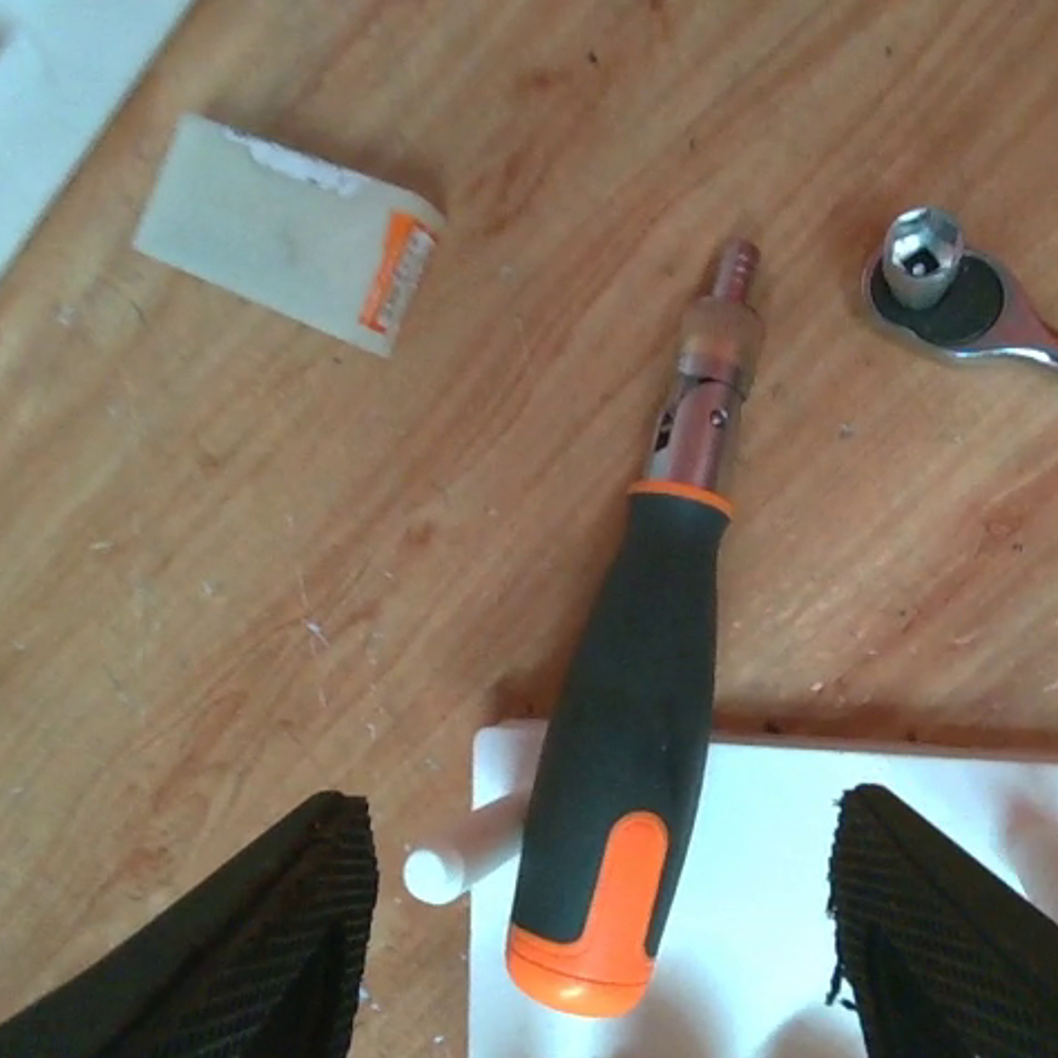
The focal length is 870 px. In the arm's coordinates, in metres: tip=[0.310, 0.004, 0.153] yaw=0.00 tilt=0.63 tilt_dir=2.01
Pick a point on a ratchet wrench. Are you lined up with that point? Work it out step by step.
Ratchet wrench: at (1052, 358)
Where the gripper would land if lowered vertically: (771, 705)
Offset right in the picture ≈ 0.068 m
Offset up in the picture ≈ 0.082 m
Picture right, in the arm's axes = (cos(yaw), sin(yaw)) = (cos(0.00), sin(0.00)) = (1.000, 0.000)
Picture up, in the arm's axes = (-sin(yaw), cos(yaw)) = (0.000, 1.000)
Move = offset right × picture right + offset up × picture up = 0.068 × (1.000, 0.000) + 0.082 × (0.000, 1.000) = (0.068, 0.082) m
Goal = tip + move = (0.310, 0.004) + (0.068, 0.082) = (0.378, 0.086) m
Length of the move = √(0.068² + 0.082²) = 0.107 m
Lined up (within 0.02 m)? 0.107 ≥ 0.02, so no
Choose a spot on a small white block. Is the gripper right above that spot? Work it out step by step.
Small white block: at (293, 224)
Where the gripper would land if lowered vertically: (771, 705)
Offset right in the picture ≈ -0.137 m
Offset up in the picture ≈ 0.142 m
Picture right, in the arm's axes = (cos(yaw), sin(yaw)) = (cos(0.00), sin(0.00)) = (1.000, 0.000)
Picture up, in the arm's axes = (-sin(yaw), cos(yaw)) = (0.000, 1.000)
Move = offset right × picture right + offset up × picture up = -0.137 × (1.000, 0.000) + 0.142 × (0.000, 1.000) = (-0.137, 0.142) m
Goal = tip + move = (0.310, 0.004) + (-0.137, 0.142) = (0.173, 0.146) m
Length of the move = √((-0.137)² + 0.142²) = 0.197 m
Lined up (within 0.02 m)? 0.197 ≥ 0.02, so no
